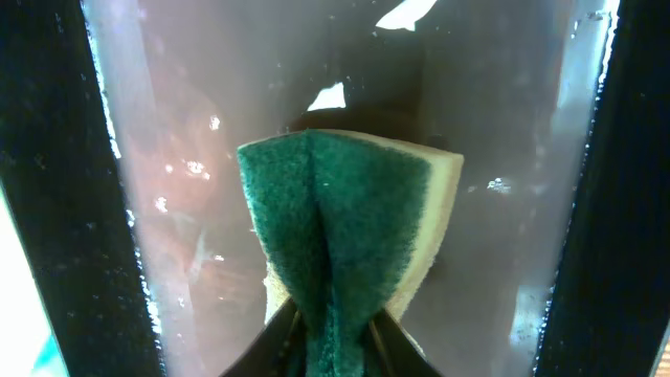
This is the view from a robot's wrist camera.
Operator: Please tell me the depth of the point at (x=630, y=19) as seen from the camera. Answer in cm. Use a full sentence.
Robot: The point at (x=630, y=19) has a depth from the camera of 9.7cm.
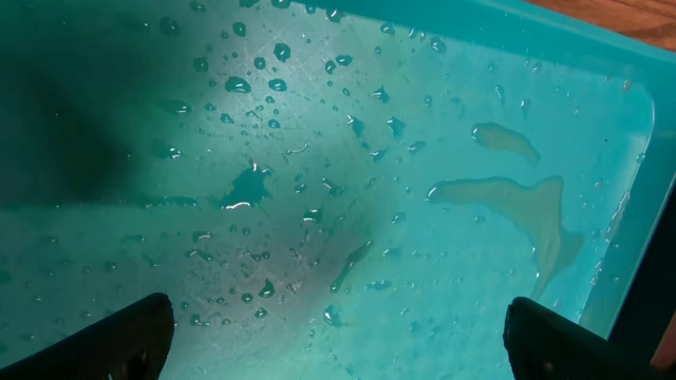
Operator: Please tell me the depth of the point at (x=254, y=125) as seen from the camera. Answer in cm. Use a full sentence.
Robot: The point at (x=254, y=125) has a depth from the camera of 12.4cm.
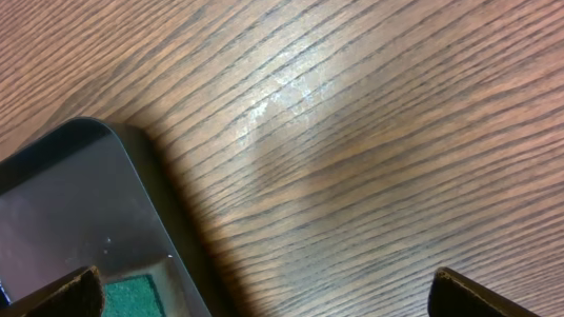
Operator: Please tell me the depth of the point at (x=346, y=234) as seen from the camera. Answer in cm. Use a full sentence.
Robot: The point at (x=346, y=234) has a depth from the camera of 21.6cm.
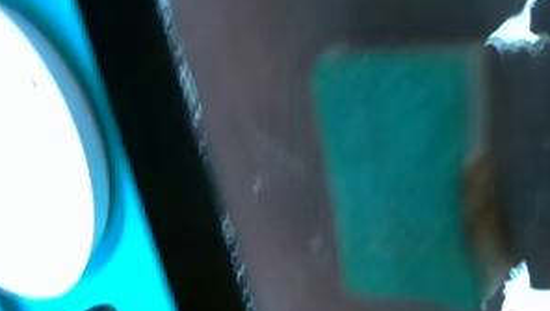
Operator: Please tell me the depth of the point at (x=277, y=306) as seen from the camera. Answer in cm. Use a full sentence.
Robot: The point at (x=277, y=306) has a depth from the camera of 30.0cm.
